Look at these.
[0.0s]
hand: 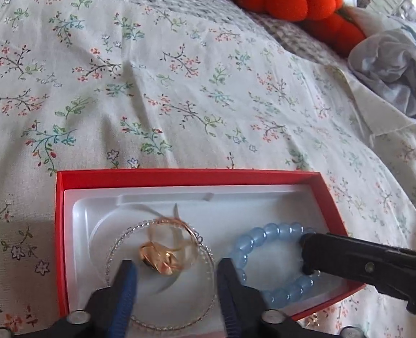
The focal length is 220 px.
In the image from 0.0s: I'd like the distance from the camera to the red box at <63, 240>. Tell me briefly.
0.103 metres, roughly.
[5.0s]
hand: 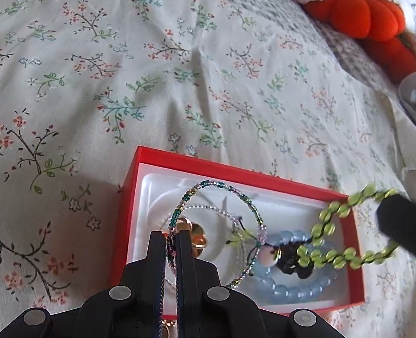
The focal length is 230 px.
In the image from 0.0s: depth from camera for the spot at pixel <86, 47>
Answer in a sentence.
It's 0.273 metres away.
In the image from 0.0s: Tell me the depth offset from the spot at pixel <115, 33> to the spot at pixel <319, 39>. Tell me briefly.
0.390 metres, approximately.
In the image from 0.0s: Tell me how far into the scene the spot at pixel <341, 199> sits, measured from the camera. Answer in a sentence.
The depth is 0.285 metres.
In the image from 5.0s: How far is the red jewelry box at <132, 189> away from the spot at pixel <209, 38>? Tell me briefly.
Estimated: 0.279 metres.
